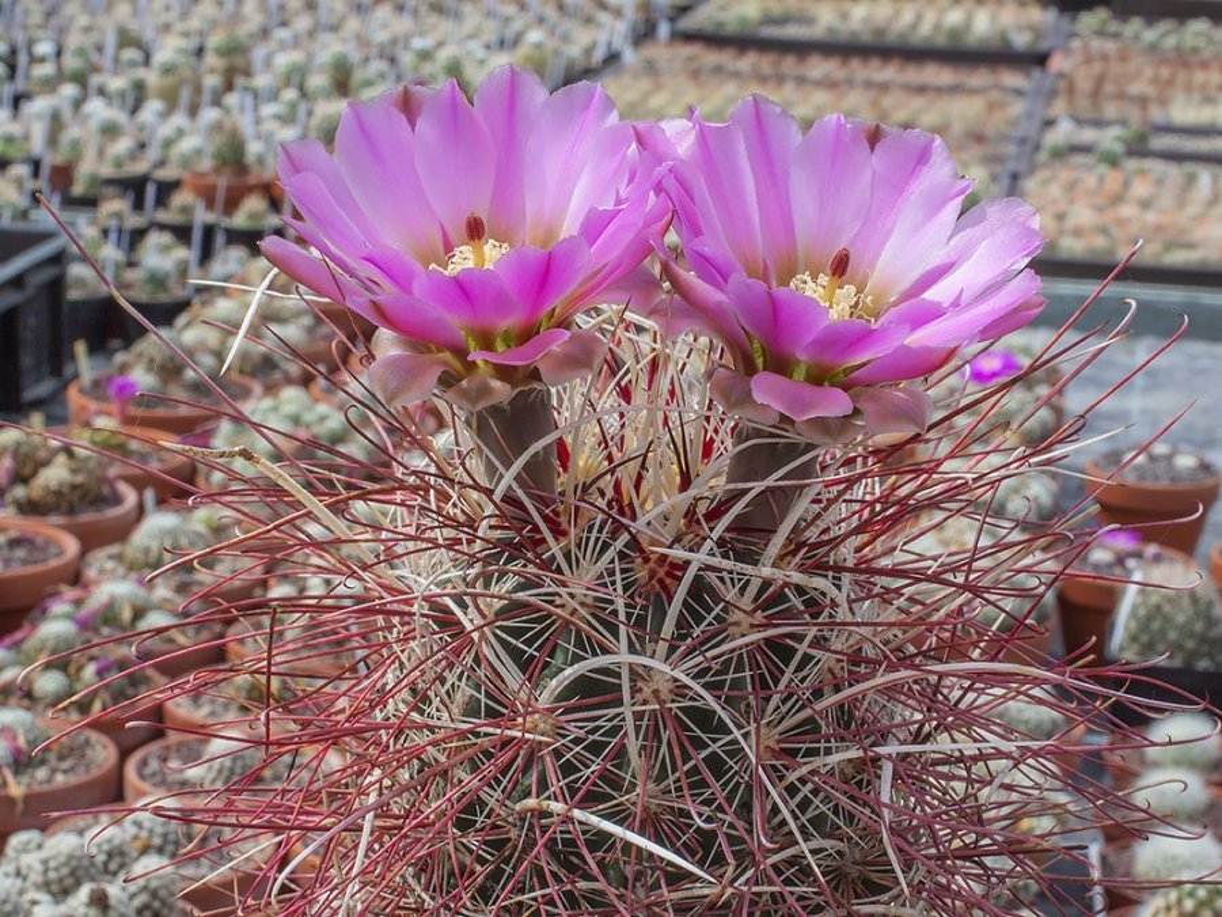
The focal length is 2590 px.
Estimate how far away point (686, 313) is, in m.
0.41
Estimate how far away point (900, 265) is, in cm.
41.6
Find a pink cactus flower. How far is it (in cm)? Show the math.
Location: (474, 231)
Opposite edges: (262, 247), (670, 211)
Size in the image = √((670 - 262)² + (247 - 211)²) = 410 px
Real size ≈ 6.5 cm
Depth = focal length × real size / size in the image = 2590 × 6.5 / 410 = 41.1 cm
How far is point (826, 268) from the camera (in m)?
0.42
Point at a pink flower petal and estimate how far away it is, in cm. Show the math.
Location: (508, 139)
Opposite edges: (508, 243), (511, 67)
Size in the image = √((511 - 508)² + (243 - 67)²) = 176 px
Real size ≈ 2.8 cm
Depth = focal length × real size / size in the image = 2590 × 2.8 / 176 = 41.2 cm
